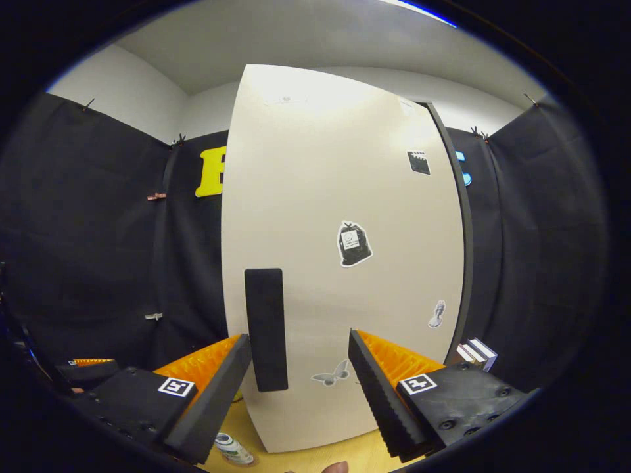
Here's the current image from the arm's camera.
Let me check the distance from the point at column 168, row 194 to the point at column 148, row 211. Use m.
Approximately 0.149 m.
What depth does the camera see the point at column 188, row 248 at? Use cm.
Roughly 83.1 cm from the viewpoint.
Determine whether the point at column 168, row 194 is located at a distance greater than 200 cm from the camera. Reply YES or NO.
NO
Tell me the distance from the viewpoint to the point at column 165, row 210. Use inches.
It's about 32.9 in away.
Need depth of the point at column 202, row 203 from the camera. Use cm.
86.2 cm from the camera.
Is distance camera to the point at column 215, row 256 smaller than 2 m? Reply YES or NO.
YES
